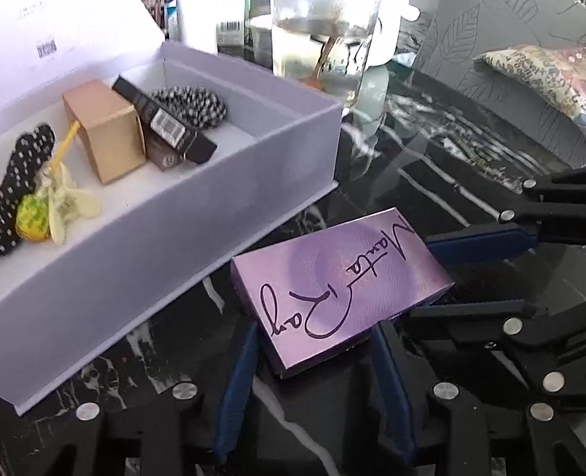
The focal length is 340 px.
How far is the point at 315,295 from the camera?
0.13m

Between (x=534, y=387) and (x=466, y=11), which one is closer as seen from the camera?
(x=534, y=387)

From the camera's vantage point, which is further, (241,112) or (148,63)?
(148,63)

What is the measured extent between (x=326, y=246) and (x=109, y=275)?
8.9cm

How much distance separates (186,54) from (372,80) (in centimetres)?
20.4

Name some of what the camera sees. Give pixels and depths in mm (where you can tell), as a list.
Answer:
- open lavender gift box (96, 307): 116 mm
- spoon (324, 55): 214 mm
- checkered scrunchie (193, 106): 226 mm
- polka-dot hair clip (17, 187)
- black carton (166, 122): 193 mm
- gold carton (109, 134): 178 mm

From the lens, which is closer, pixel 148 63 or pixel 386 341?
pixel 386 341

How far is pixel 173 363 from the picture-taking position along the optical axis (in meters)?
0.13

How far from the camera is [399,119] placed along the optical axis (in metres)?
0.28

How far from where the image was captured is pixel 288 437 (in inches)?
4.38

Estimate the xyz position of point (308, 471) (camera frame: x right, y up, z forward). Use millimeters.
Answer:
(5, -86, 102)

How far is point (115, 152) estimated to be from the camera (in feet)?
0.62

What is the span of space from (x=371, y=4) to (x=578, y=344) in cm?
23.5

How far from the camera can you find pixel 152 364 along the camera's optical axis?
12.8cm

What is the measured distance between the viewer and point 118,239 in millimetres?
109

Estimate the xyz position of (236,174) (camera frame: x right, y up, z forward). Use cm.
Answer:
(-2.4, 2.6, 13.6)

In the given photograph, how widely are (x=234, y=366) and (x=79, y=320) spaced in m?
0.07

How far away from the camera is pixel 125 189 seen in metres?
0.20
